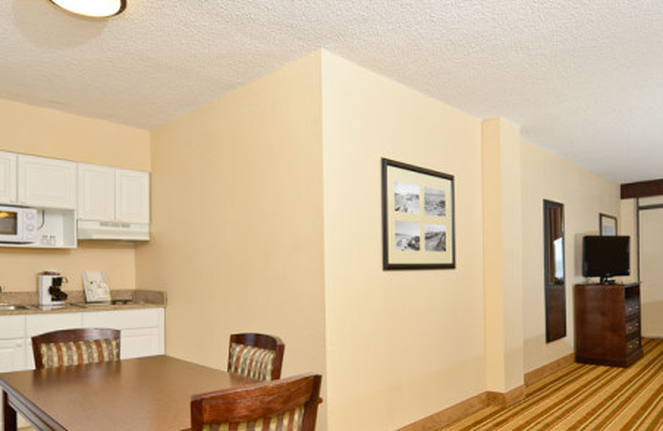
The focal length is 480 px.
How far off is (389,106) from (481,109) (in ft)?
3.80

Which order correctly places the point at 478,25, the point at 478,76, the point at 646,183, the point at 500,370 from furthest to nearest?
the point at 646,183 > the point at 500,370 > the point at 478,76 > the point at 478,25

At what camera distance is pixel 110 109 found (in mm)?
4158

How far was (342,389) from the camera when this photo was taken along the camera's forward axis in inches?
115

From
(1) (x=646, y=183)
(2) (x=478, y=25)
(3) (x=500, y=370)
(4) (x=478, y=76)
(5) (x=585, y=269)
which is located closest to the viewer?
(2) (x=478, y=25)

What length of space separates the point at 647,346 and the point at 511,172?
4679 mm

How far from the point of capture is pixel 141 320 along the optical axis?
414 centimetres

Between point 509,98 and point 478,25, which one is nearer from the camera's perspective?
point 478,25

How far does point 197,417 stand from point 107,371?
128 centimetres

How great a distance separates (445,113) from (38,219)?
3529 millimetres

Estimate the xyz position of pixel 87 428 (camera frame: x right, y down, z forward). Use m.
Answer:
(-0.75, 0.66, 1.42)

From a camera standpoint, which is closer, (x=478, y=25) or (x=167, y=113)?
(x=478, y=25)

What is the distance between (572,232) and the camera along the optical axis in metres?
6.20

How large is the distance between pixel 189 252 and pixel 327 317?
1673 mm

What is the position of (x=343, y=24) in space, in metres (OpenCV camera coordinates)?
(0.07, -1.04, 2.79)

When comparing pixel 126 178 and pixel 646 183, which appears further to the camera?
pixel 646 183

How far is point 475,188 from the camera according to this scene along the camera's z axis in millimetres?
4392

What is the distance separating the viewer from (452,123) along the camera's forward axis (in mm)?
4166

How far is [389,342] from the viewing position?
3.29 meters

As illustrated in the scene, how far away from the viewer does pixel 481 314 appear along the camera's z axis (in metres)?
4.29

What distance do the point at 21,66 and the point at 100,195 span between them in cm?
130

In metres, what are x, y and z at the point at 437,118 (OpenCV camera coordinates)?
(0.87, -0.77, 4.00)

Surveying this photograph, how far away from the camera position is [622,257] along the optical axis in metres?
6.37
